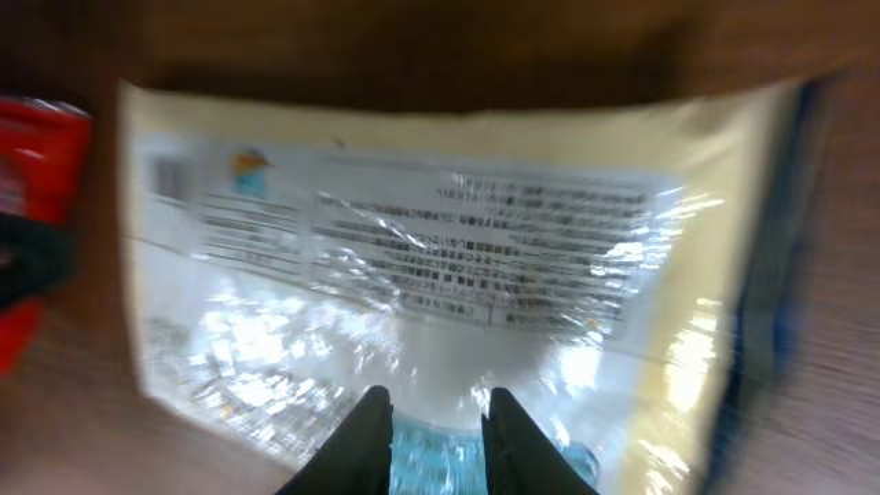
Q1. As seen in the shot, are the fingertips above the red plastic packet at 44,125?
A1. No.

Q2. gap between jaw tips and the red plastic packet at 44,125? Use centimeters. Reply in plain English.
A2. Distance from the fingertips to the red plastic packet at 44,125: 22.5 centimeters.

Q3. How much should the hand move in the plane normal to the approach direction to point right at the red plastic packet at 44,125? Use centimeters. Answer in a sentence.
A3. Move 17.8 centimeters to the left and 3.8 centimeters up.

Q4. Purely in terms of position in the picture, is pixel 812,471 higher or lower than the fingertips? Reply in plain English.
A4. In the picture, pixel 812,471 appears lower than the fingertips.

